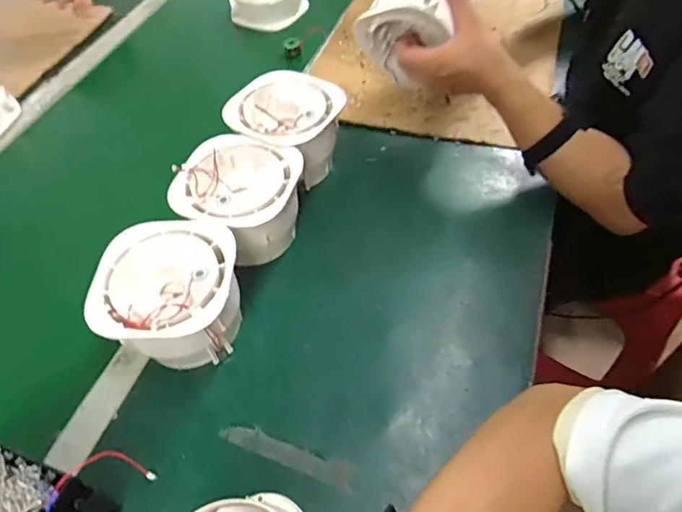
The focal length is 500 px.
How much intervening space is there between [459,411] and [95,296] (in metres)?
0.374

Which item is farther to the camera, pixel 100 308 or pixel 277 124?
pixel 277 124

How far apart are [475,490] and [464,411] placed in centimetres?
17.5

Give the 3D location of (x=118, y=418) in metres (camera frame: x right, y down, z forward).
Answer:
(-0.230, 0.167, 0.512)

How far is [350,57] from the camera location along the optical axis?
0.862 m

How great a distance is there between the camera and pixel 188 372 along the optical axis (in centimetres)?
53.7

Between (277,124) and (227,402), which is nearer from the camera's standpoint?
(227,402)

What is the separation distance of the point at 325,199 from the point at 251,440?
32.7 centimetres

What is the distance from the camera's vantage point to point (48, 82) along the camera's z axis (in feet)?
2.958

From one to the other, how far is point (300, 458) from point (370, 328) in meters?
0.156

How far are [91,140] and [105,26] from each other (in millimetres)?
230

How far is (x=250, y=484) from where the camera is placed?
1.513 feet

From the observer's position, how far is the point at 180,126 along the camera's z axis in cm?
102.6

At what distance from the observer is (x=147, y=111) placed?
1059 millimetres

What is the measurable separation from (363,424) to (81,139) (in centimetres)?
89.5

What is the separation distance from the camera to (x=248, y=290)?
0.596 meters

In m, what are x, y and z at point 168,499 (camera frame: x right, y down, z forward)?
(-0.160, 0.226, 0.461)

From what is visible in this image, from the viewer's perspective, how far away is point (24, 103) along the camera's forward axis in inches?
33.55

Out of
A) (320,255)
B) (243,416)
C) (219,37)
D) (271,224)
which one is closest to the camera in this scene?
(243,416)

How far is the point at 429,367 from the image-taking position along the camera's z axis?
0.520 metres

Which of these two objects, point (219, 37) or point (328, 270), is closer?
point (328, 270)

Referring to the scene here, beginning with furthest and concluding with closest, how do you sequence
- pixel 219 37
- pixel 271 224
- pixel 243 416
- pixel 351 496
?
pixel 219 37, pixel 271 224, pixel 243 416, pixel 351 496

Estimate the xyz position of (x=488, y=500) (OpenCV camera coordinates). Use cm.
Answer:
(9.3, 15.3, 31.1)
